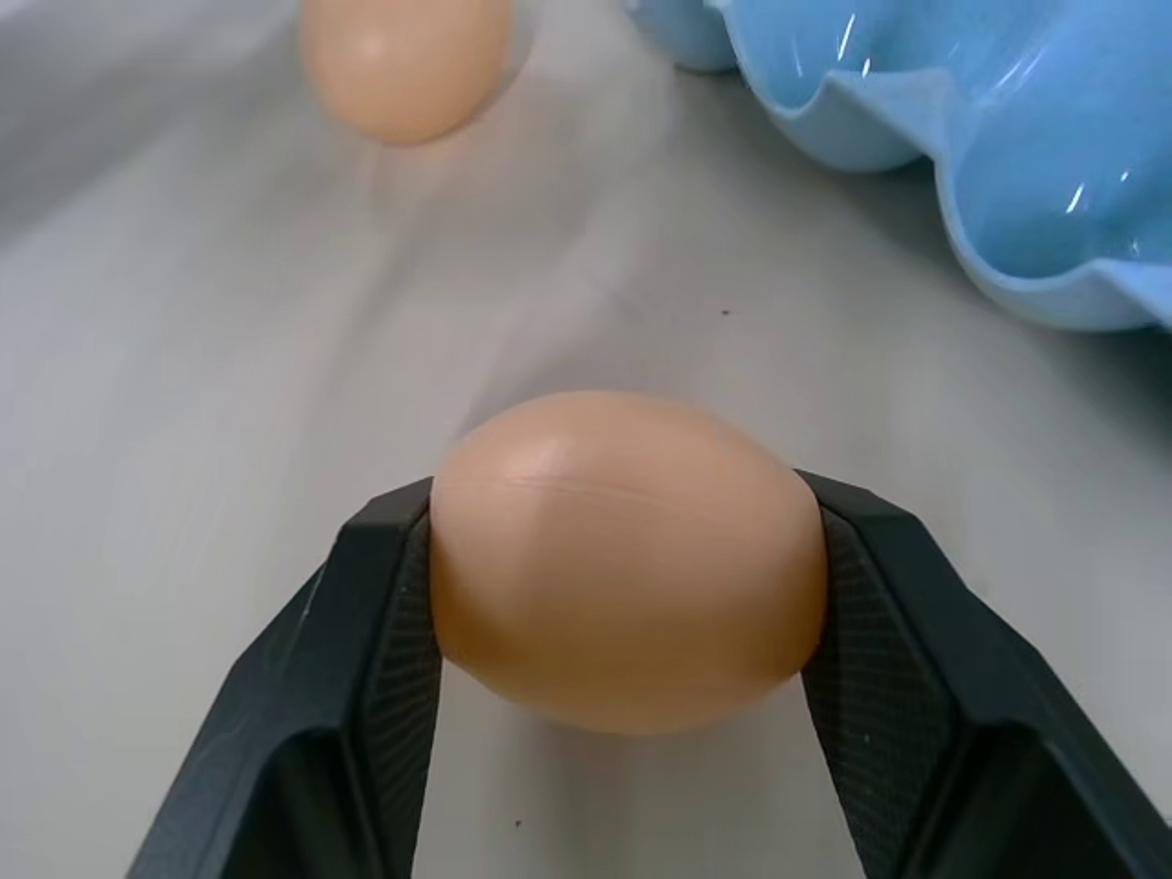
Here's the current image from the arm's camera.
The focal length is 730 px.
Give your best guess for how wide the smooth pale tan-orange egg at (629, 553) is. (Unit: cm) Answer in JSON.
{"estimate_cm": 4.3}
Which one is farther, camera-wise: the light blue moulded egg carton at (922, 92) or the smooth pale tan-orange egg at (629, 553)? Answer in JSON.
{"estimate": "light blue moulded egg carton"}
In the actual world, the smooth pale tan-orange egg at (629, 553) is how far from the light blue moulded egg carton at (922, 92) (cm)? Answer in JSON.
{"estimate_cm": 7.5}
